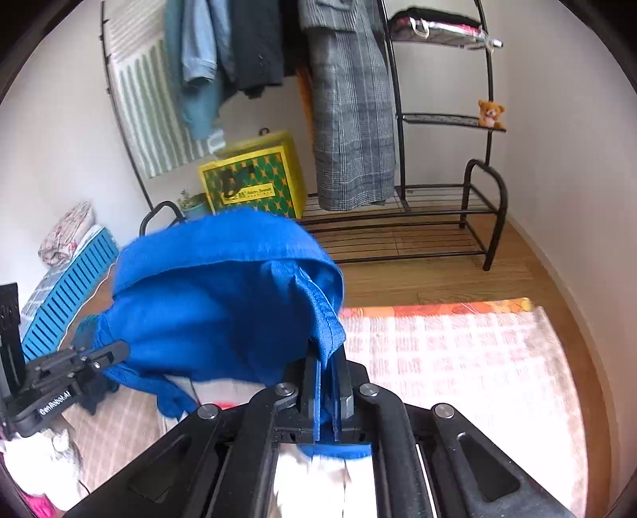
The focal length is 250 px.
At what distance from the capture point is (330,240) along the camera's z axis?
3.585 feet

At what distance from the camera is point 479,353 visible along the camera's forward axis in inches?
12.26

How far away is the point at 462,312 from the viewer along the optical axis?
37.7 cm

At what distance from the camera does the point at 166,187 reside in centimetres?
121.6

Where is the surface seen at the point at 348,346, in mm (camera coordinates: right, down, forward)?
(42, 105, 360)

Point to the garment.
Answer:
(223, 295)

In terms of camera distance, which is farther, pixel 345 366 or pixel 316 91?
pixel 316 91

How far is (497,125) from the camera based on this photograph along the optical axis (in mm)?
519

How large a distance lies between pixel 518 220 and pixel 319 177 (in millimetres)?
1097

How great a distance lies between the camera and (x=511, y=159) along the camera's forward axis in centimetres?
87.0

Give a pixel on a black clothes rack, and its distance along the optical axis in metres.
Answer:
(482, 210), 0.717 metres

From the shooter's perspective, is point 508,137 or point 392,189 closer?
point 392,189

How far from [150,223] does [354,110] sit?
5.255ft

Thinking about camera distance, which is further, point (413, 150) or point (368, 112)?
point (413, 150)

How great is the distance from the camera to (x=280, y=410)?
0.071m

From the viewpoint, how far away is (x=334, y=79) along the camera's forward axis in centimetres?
42.2

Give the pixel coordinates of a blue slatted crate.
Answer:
(68, 286)

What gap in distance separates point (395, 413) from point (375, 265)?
918 millimetres

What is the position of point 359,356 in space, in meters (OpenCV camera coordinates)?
(0.057, 0.116, 0.345)

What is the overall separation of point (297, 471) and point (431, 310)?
32.5 centimetres
